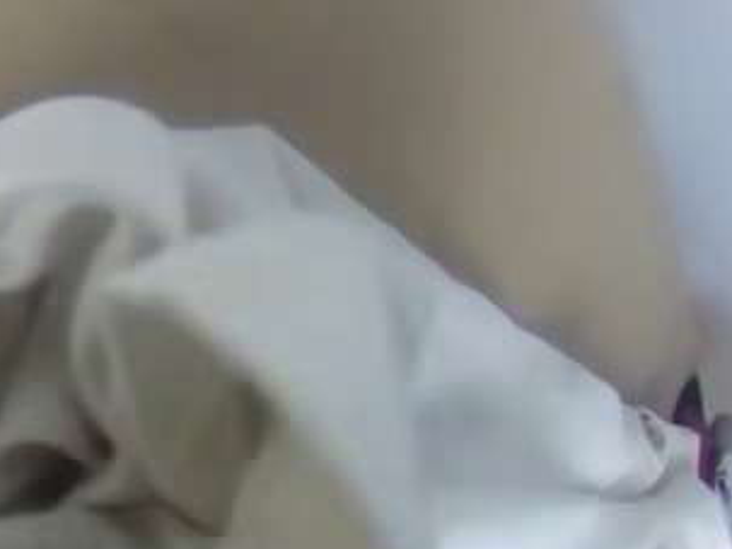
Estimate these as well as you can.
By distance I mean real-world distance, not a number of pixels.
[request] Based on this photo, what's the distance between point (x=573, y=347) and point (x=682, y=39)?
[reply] 0.287 meters
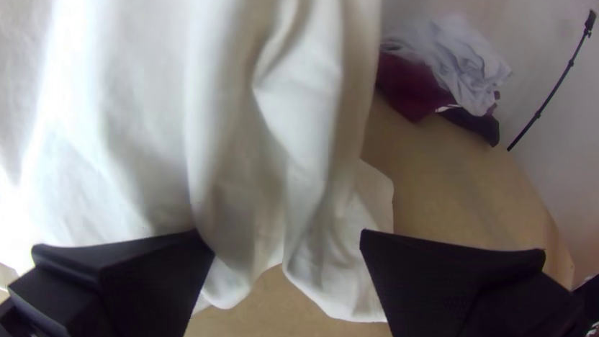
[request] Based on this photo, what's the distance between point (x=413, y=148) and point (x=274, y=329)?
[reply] 0.289 meters
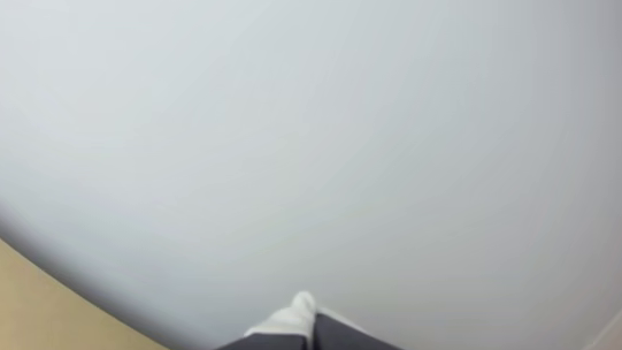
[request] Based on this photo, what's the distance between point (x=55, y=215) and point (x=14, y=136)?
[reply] 0.140 meters
